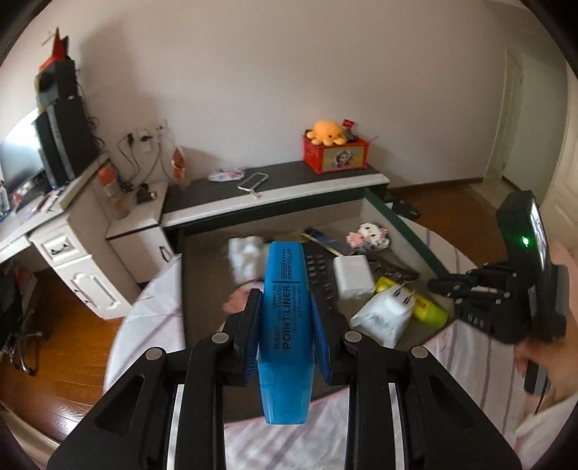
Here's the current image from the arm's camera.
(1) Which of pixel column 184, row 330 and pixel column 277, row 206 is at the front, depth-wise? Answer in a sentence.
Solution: Looking at pixel column 184, row 330 and pixel column 277, row 206, the camera sits closer to pixel column 184, row 330.
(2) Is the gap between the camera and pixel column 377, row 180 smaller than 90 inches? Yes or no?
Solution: yes
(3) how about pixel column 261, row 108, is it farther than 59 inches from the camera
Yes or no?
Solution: no
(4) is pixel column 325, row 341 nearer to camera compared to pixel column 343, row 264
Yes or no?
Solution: yes
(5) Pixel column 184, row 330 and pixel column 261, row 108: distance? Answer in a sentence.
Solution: distance from pixel column 184, row 330 to pixel column 261, row 108 is roughly 44.1 inches
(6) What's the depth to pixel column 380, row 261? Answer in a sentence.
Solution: Pixel column 380, row 261 sits 10.2 inches from the camera.
